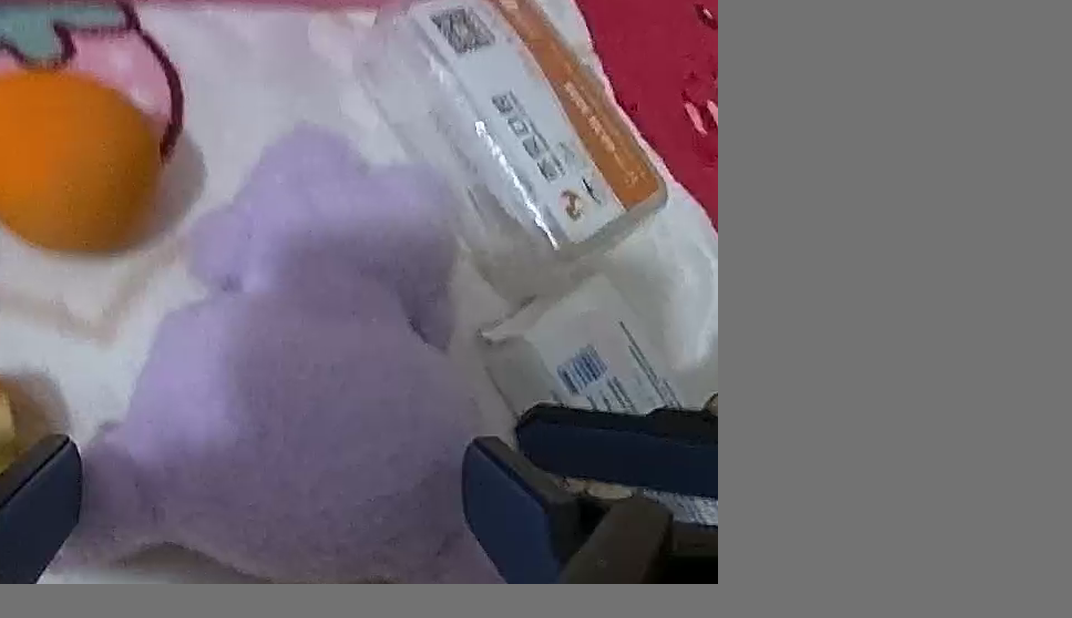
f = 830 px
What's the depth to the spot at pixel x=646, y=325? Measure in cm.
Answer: 24.5 cm
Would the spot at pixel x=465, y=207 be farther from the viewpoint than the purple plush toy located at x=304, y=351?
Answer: Yep
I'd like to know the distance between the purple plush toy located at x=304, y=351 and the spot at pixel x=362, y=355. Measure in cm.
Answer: 1.1 cm
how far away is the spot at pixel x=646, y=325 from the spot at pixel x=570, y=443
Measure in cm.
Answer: 8.3 cm
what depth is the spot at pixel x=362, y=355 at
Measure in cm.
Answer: 15.5 cm
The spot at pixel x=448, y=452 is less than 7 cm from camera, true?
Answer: Nope
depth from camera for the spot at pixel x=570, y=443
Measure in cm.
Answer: 17.7 cm
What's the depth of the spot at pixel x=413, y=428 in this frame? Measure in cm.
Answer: 15.4 cm
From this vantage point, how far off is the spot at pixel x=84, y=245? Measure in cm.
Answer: 17.4 cm
